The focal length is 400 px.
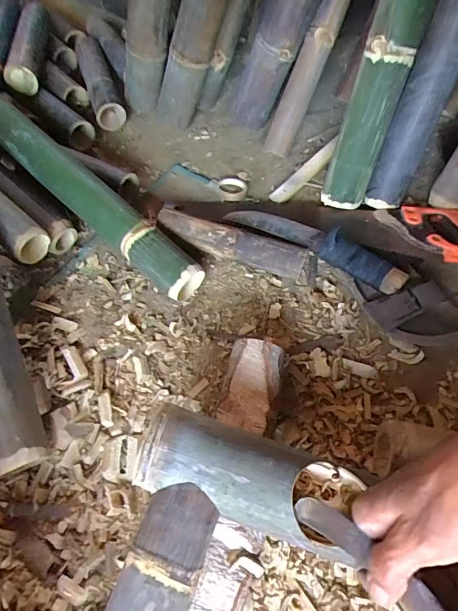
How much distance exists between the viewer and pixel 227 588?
375mm

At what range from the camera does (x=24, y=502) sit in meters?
0.456

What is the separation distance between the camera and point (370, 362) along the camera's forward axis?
1.796ft

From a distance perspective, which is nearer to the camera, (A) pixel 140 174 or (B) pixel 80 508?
(B) pixel 80 508

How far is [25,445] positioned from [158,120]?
2.121 ft

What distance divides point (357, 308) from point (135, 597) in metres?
0.443

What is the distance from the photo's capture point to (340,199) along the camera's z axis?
659 mm

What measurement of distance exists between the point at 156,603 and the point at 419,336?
0.428m

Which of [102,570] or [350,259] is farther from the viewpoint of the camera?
[350,259]

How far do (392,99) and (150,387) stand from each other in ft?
1.758

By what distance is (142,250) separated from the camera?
1.872 ft

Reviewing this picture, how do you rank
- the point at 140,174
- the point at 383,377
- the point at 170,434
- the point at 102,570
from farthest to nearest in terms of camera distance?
the point at 140,174 > the point at 383,377 > the point at 102,570 > the point at 170,434

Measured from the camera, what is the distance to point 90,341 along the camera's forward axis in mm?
569

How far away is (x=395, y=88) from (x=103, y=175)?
467 mm

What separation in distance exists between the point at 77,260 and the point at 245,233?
27.2 centimetres

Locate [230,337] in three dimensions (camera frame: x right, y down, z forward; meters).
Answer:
(0.002, 0.045, 0.573)

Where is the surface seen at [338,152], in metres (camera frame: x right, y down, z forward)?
(0.168, -0.236, 0.619)

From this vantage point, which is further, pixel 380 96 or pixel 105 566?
pixel 380 96

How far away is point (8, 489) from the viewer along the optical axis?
0.463m

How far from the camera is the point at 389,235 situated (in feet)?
2.024

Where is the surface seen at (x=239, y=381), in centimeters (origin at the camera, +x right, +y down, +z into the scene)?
(1.3, 9.0, 47.7)

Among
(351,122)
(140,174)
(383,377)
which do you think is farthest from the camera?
(140,174)

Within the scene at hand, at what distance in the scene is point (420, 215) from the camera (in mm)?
636
